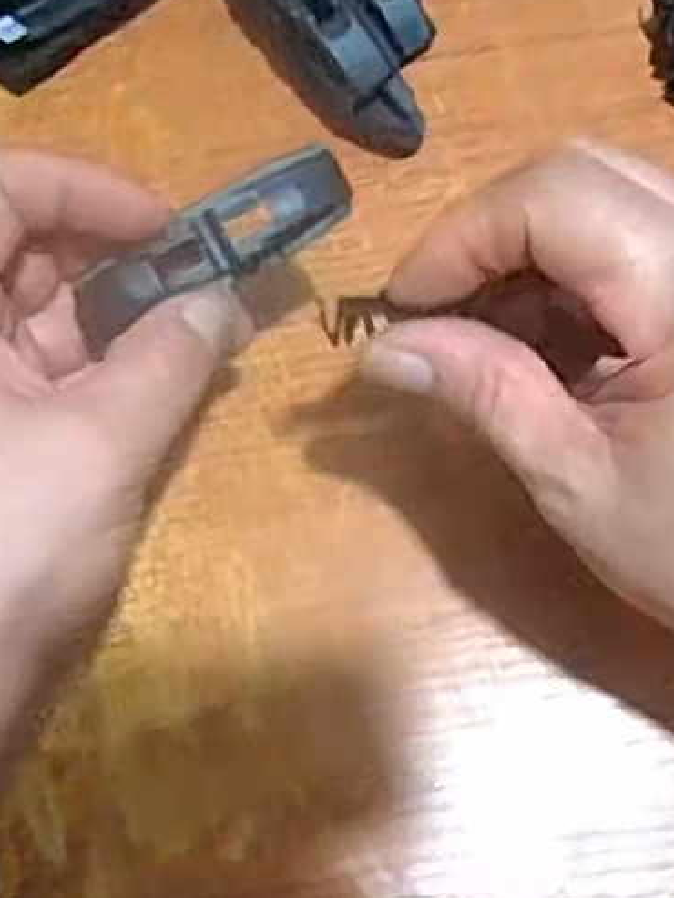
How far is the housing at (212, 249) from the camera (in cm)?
28.9
